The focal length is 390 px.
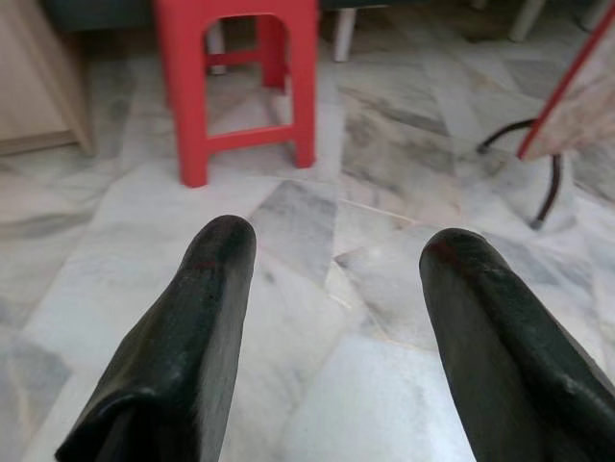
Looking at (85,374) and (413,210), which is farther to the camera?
(413,210)

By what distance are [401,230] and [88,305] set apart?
68.9cm

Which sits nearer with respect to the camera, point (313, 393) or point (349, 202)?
point (313, 393)

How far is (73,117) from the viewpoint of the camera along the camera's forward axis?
858 millimetres

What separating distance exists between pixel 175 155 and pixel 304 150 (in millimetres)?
326

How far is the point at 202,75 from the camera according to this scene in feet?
2.46

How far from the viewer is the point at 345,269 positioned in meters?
0.86

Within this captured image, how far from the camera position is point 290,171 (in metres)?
1.00

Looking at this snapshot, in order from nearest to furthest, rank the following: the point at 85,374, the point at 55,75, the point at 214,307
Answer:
the point at 214,307
the point at 85,374
the point at 55,75

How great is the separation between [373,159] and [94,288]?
731 millimetres

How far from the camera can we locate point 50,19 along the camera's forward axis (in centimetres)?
84.4

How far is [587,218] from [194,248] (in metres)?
1.20

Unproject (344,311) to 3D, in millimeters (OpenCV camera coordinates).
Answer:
(73, 165, 806)

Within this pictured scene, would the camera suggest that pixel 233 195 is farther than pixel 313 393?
Yes

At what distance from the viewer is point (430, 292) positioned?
102mm

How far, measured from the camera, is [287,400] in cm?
70.1

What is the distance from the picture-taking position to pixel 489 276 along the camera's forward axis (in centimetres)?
7.6

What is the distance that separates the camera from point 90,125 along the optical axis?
99.9cm

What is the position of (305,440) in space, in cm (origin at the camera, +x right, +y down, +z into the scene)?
(-0.7, 35.8, 66.9)

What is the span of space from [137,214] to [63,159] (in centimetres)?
25.7

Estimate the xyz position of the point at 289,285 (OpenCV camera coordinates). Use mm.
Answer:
(-41, 114, 825)

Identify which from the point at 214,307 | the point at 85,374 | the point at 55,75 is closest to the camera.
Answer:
the point at 214,307

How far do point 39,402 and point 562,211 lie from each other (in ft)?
4.02
